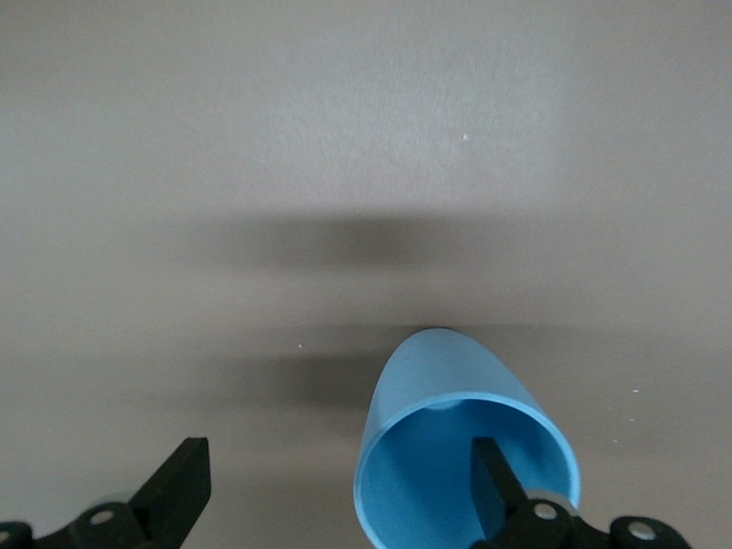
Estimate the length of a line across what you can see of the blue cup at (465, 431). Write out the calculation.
Physical size: about 7.0 cm
Endpoints: (356, 473), (536, 404)
Apparent size = sqrt((536 - 356)^2 + (473 - 404)^2) = 193 px
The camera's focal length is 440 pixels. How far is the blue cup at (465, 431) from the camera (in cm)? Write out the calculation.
Depth = focal length * physical size / apparent size = 440 * 7.0 / 193 = 16.0 cm
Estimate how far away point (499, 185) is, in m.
0.24
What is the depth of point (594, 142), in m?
0.23
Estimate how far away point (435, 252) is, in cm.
24.8
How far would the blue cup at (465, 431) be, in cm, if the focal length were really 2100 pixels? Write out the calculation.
Depth = focal length * physical size / apparent size = 2100 * 7.0 / 193 = 76.2 cm
